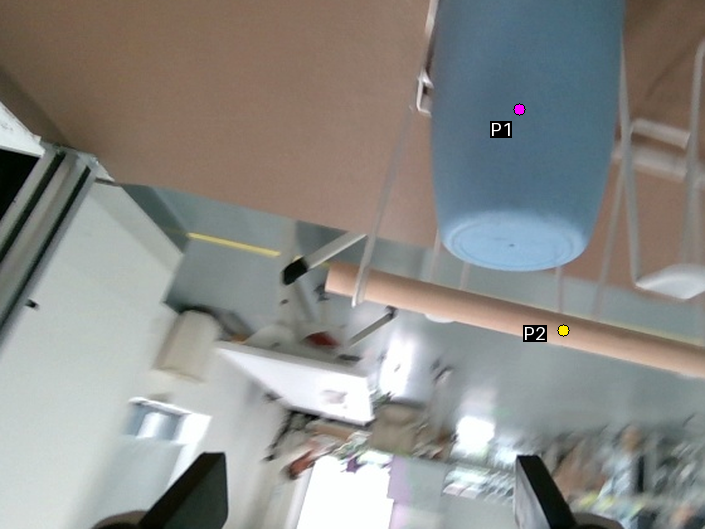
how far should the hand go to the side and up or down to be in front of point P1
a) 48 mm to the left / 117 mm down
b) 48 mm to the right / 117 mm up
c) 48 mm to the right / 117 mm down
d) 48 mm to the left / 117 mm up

b) 48 mm to the right / 117 mm up

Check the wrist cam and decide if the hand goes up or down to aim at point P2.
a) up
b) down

a) up

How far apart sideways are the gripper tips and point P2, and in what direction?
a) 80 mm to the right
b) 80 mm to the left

a) 80 mm to the right

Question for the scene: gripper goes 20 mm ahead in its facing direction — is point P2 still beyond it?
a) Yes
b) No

a) Yes

